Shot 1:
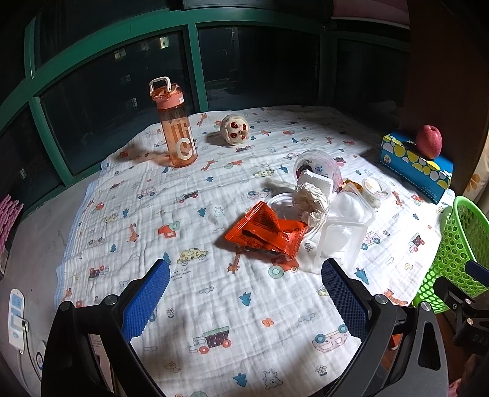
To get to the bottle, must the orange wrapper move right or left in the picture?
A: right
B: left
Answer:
B
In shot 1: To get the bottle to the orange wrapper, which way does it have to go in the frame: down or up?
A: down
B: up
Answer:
A
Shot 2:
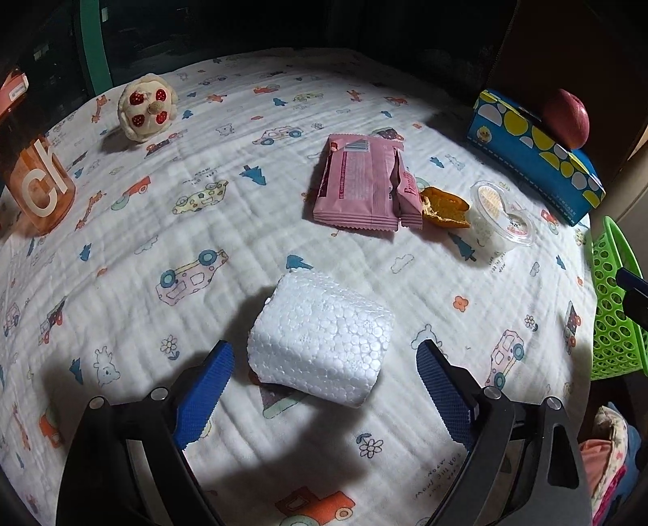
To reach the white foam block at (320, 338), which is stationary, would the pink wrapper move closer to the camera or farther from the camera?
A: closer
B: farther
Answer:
A
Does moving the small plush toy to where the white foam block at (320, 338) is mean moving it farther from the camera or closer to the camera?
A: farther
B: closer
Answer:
B
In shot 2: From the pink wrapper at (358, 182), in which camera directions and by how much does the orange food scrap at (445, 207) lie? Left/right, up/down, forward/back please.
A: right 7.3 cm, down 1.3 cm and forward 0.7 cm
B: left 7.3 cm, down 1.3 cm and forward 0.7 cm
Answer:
A
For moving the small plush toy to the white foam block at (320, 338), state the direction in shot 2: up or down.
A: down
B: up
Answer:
A
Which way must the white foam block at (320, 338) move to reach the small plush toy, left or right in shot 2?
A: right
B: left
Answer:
B
